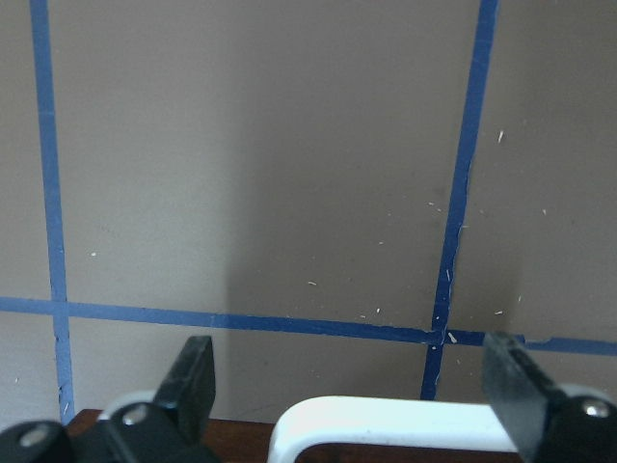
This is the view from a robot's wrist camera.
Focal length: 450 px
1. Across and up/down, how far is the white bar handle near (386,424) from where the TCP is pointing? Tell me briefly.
You'd go 0.01 metres to the right and 0.03 metres down.
